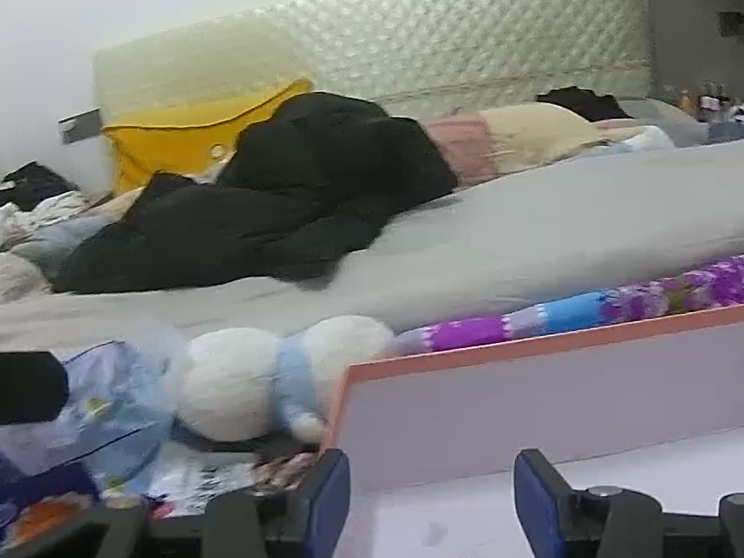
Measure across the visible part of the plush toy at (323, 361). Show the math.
Actual size ≈ 11.7 cm
Opposite edges: (278, 420), (360, 316)
Apparent size = √((360 − 278)² + (420 − 316)²) = 132 px
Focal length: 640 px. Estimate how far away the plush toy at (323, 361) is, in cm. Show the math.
Depth = focal length × actual size / apparent size = 640 × 11.7 / 132 = 56.7 cm
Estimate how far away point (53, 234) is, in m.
1.078
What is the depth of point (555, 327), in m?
0.631
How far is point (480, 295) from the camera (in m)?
0.692
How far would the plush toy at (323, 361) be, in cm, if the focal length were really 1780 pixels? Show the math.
Depth = focal length × actual size / apparent size = 1780 × 11.7 / 132 = 157.8 cm
